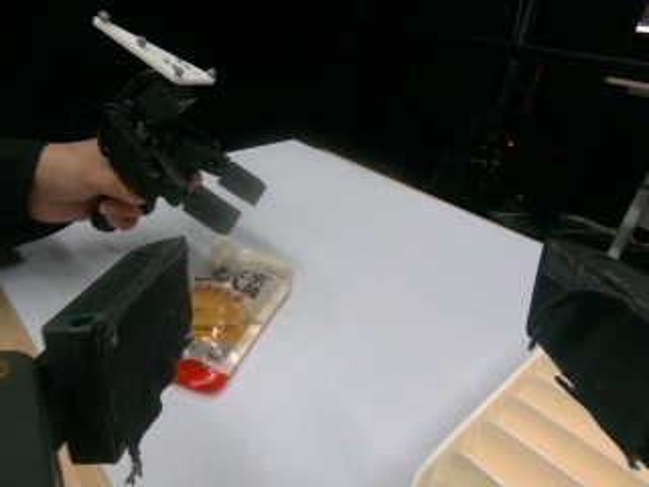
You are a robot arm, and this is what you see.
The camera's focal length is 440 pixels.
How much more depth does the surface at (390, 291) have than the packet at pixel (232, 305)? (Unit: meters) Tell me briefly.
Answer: Relative to the packet at pixel (232, 305), the surface at (390, 291) is further back by 0.071 m.
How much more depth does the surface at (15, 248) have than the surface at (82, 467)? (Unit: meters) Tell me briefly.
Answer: Relative to the surface at (82, 467), the surface at (15, 248) is further back by 0.176 m.
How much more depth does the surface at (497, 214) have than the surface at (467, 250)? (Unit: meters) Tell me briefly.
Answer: Relative to the surface at (467, 250), the surface at (497, 214) is further back by 1.625 m.
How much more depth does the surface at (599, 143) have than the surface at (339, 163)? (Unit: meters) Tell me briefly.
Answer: Relative to the surface at (339, 163), the surface at (599, 143) is further back by 1.130 m.
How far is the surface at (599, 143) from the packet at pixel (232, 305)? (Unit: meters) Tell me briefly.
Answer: Straight-line distance, the surface at (599, 143) to the packet at pixel (232, 305): 1.987 m.
